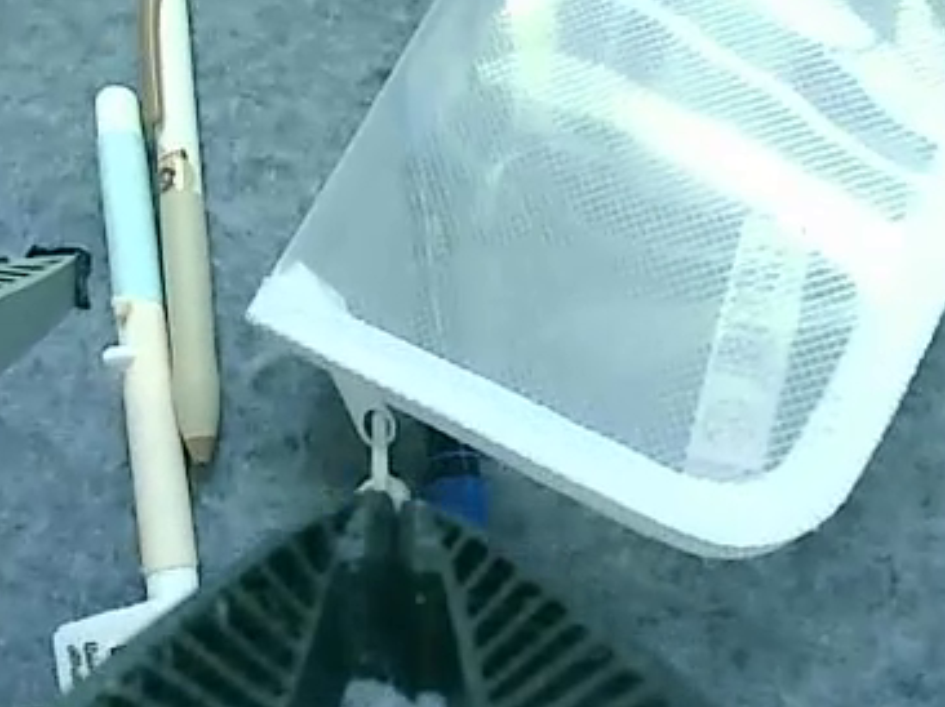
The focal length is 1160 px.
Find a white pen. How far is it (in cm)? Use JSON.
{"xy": [169, 60], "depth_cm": 29.7}
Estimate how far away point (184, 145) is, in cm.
29.0
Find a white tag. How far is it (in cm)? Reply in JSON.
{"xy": [731, 445], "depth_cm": 23.5}
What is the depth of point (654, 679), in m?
0.097
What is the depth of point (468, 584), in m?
0.112
